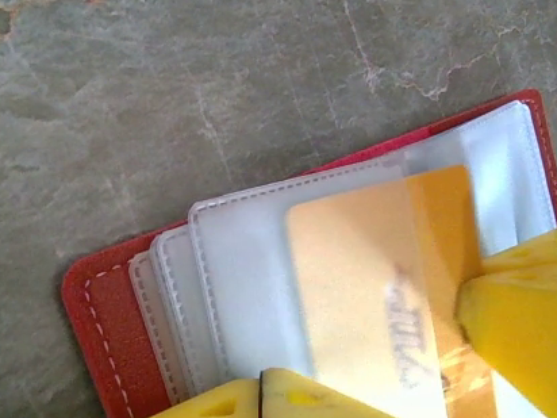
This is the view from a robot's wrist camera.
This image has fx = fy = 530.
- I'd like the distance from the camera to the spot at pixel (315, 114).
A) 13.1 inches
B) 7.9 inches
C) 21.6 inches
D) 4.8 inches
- D
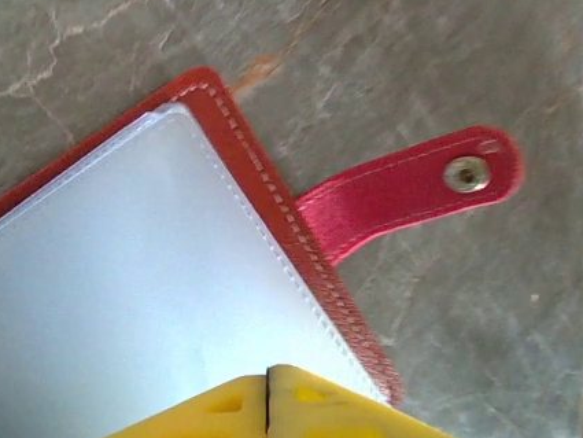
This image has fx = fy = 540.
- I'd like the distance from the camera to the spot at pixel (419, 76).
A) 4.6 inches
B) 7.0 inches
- B
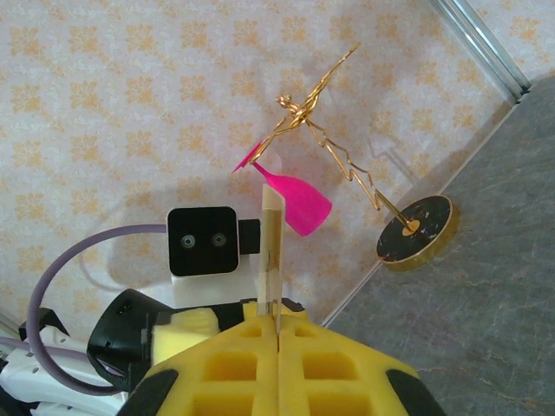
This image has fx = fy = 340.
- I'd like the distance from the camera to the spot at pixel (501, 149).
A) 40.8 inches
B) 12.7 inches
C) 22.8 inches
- C
